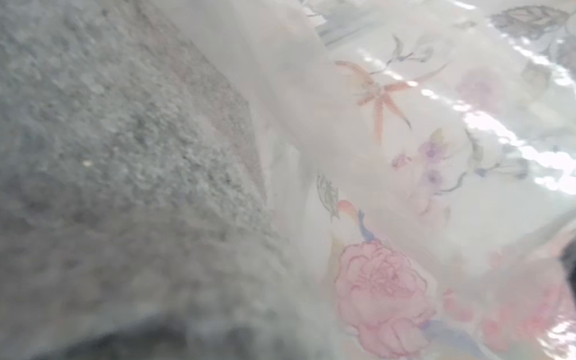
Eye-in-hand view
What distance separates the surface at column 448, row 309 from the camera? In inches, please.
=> 21.7 inches
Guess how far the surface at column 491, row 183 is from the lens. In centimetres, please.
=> 57.4 centimetres
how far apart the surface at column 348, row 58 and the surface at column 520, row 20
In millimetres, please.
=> 290 millimetres
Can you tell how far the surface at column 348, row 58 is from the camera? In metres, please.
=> 0.695 metres
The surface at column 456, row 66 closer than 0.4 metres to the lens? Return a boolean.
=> False
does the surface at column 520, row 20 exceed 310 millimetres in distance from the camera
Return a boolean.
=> True
